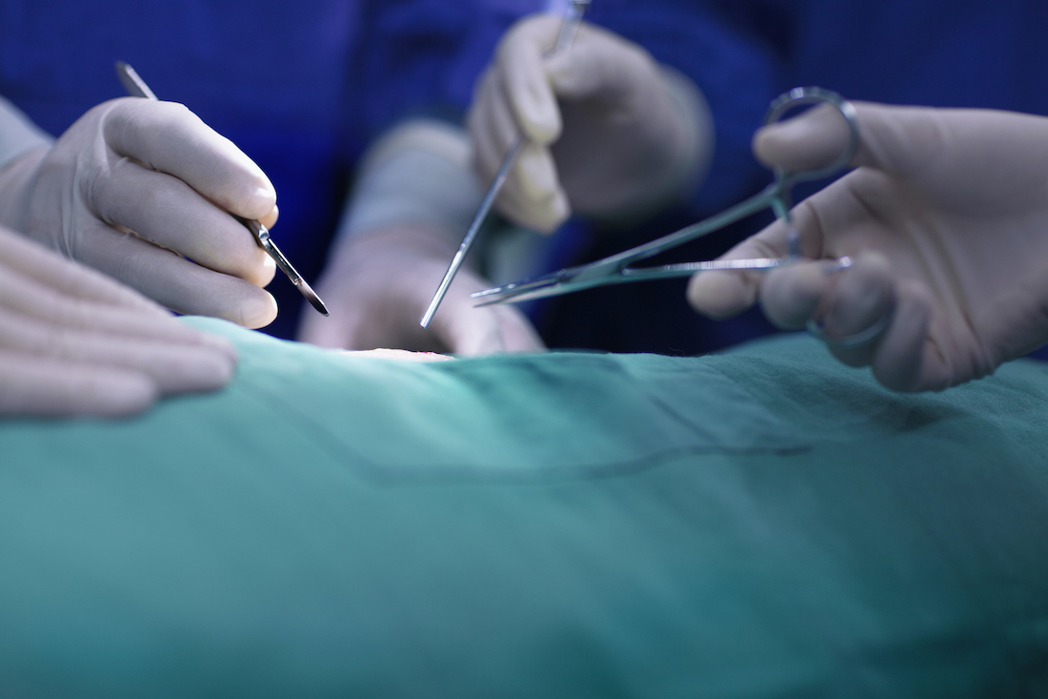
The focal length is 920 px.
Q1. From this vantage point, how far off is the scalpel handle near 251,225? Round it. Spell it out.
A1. fifteen inches

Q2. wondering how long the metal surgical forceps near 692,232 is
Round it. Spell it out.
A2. six inches

